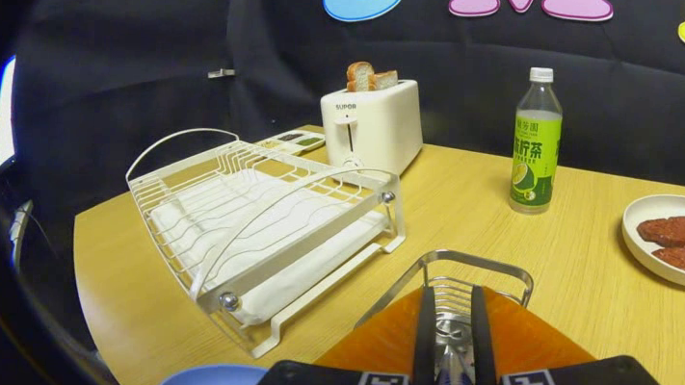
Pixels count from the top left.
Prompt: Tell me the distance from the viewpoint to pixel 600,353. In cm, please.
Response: approximately 15.4 cm

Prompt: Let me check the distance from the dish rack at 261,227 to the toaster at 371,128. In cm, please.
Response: approximately 22.4 cm

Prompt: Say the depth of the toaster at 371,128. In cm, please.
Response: approximately 44.6 cm

